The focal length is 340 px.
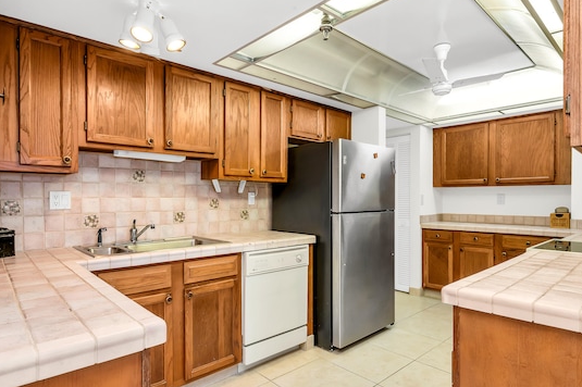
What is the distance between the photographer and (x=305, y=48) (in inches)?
94.2

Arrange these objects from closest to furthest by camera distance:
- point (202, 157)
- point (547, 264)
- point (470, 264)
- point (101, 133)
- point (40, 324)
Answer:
point (40, 324), point (547, 264), point (101, 133), point (202, 157), point (470, 264)

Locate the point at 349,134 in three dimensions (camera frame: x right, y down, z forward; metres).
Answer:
(0.61, -0.61, 3.58)

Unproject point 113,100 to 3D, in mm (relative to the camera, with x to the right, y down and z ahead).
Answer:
(-1087, -568, 2086)

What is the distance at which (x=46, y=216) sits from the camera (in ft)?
6.73

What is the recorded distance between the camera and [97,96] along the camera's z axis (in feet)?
6.65

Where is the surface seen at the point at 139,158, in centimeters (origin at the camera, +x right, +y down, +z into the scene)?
(-101, -23, 226)

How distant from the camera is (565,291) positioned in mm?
1127

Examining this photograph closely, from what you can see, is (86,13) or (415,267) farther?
(415,267)

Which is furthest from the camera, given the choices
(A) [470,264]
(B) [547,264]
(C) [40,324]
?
(A) [470,264]

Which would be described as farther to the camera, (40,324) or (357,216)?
(357,216)

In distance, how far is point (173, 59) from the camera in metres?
2.28

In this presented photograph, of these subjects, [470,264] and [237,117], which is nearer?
[237,117]

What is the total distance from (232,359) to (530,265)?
71.5 inches

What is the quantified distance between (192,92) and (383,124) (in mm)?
1883

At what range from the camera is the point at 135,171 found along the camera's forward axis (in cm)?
242

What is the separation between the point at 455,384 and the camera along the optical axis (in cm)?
119

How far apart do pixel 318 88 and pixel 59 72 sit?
1.77 m

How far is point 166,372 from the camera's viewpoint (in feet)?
6.44

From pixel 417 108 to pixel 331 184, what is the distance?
5.45 feet

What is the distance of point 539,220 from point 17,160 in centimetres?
465

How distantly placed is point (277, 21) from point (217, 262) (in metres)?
1.47

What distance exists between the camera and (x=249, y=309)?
2323 mm
